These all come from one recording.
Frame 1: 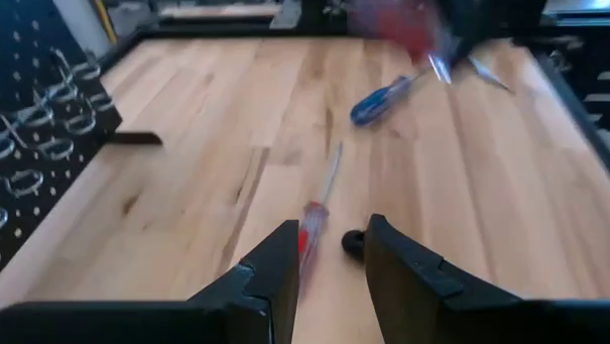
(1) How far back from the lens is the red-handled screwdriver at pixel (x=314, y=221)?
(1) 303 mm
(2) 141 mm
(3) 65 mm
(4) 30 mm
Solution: 1
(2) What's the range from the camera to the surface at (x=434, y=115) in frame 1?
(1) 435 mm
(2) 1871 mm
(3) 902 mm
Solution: 1
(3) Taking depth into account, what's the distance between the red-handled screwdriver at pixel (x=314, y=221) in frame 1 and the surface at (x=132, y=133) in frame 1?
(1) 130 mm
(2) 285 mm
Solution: 2
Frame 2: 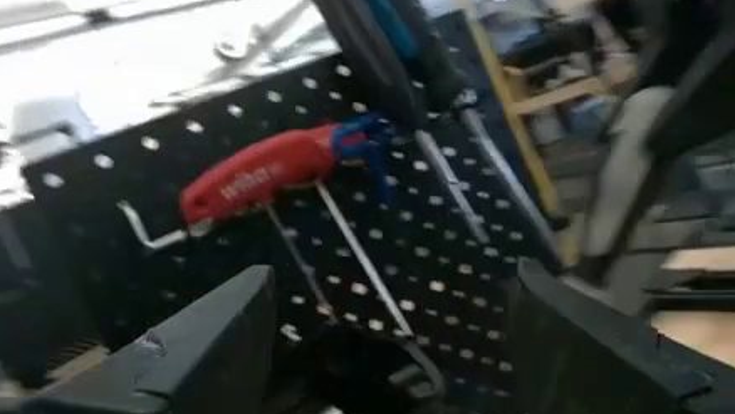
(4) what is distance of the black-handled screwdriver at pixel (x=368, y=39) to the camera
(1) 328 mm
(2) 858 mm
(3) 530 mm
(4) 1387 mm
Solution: 1
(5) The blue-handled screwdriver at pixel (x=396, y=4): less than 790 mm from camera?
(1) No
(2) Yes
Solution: 2
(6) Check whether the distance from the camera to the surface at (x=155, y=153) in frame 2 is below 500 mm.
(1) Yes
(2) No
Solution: 1
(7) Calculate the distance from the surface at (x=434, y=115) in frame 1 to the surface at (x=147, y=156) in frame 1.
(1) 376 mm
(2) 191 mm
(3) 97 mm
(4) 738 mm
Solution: 1
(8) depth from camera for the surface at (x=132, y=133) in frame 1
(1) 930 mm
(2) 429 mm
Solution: 2
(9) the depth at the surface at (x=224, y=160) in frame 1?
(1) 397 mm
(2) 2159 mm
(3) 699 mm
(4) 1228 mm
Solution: 1
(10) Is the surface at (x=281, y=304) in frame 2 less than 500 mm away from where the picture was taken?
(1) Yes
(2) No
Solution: 1
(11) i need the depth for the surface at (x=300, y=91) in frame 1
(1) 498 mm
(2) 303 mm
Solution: 1
